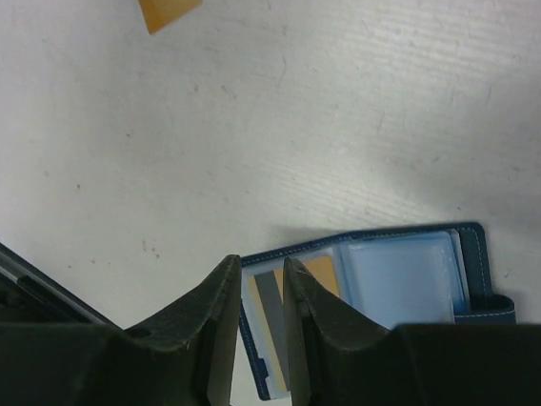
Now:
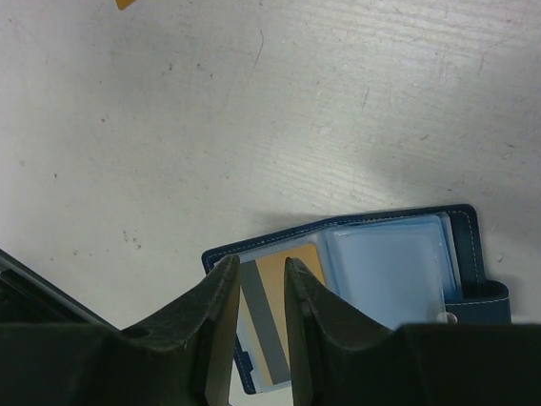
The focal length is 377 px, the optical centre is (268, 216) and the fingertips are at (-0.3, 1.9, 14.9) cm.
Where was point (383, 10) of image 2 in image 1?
[398, 42]
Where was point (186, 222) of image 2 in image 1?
[205, 233]
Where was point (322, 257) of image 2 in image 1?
[337, 269]
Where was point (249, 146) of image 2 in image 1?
[268, 163]
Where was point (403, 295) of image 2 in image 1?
[414, 307]
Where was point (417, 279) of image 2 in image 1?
[428, 292]
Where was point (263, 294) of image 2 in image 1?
[280, 303]
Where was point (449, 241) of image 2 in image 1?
[458, 257]
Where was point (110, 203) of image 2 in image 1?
[130, 214]
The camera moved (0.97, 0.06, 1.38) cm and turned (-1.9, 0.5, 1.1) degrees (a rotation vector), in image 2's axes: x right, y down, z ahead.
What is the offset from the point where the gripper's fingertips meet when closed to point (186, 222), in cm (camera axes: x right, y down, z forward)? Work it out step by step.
Match in image 1: (205, 233)
Lens distortion: small
With the camera's turn undone = (205, 233) rotated by (1.9, -0.5, -1.1) degrees = (202, 222)
Shift in x = 202 − 186 = 16 px
Pixels from centre = 202 − 268 = -66 px
Depth = (focal length × move right − pixels from centre × move ahead) ÷ shift = (377 × 0.97 − (-66) × 1.38) ÷ 16 = (365.69 − (-91.08)) ÷ 16 = 456.77 ÷ 16 = 28.5 cm
Right of the camera = (x − centre x) × depth ÷ focal length = (186 − 268) × 28.5 ÷ 377 = -6.2 cm
Down from the camera = (y − centre y) × depth ÷ focal length = (222 − 216) × 28.5 ÷ 377 = 0.5 cm
Offset = (right, down, depth) − fingertips = (-6.2, 0.5, 28.5) − (-0.3, 1.9, 14.9) = (-5.9, -1.4, 13.6) cm
Between the fingers? no
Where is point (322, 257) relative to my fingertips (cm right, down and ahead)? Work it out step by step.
Match in image 1: (337, 269)
Lens distortion: small
With the camera's turn undone = (337, 269) rotated by (1.9, -0.5, -1.1) degrees = (334, 255)
Shift in x = 334 − 322 = 12 px
Pixels from centre = 334 − 268 = 66 px
Depth = (focal length × move right − pixels from centre × move ahead) ÷ shift = (377 × 0.97 − 66 × 1.38) ÷ 12 = (365.69 − 91.08) ÷ 12 = 274.61 ÷ 12 = 22.9 cm
Right of the camera = (x − centre x) × depth ÷ focal length = (322 − 268) × 22.9 ÷ 377 = 3.3 cm
Down from the camera = (y − centre y) × depth ÷ focal length = (257 − 216) × 22.9 ÷ 377 = 2.5 cm
Offset = (right, down, depth) − fingertips = (3.3, 2.5, 22.9) − (-0.3, 1.9, 14.9) = (3.6, 0.6, 8.0) cm
Between the fingers? no
